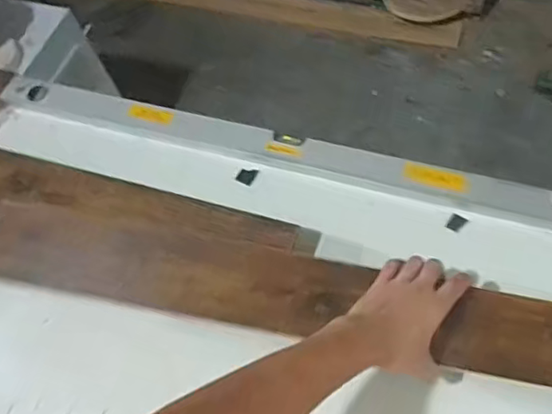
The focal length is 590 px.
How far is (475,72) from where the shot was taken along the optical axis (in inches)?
74.44

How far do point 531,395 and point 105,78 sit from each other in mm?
1475

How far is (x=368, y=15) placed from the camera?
2035 mm

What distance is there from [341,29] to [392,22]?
18.0cm

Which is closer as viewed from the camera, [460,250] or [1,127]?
[460,250]

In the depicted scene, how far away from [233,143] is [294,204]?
0.429 feet

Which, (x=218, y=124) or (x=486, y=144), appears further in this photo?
(x=486, y=144)

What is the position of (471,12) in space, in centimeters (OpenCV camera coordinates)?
(65.8, -65.6, 192.7)

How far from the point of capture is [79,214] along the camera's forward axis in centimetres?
76.6

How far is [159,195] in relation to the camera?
0.830 meters

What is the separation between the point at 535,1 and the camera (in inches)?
74.56

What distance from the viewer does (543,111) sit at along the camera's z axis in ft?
5.749

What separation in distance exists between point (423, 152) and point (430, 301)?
123.6cm

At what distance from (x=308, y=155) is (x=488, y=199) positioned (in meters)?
0.269

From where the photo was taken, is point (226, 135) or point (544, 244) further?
point (226, 135)

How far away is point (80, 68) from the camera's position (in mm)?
1661

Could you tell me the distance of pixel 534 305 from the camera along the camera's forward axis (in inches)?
26.37

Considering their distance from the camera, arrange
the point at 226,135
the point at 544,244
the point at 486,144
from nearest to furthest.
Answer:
the point at 544,244
the point at 226,135
the point at 486,144

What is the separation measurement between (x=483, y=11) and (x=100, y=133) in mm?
1464

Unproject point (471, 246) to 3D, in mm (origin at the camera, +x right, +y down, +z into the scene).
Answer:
(269, 54, 790)

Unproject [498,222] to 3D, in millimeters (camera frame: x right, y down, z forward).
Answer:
(306, 21, 783)

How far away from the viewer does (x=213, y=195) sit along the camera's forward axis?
35.98 inches

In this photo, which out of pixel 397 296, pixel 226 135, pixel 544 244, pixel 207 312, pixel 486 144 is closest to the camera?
pixel 397 296
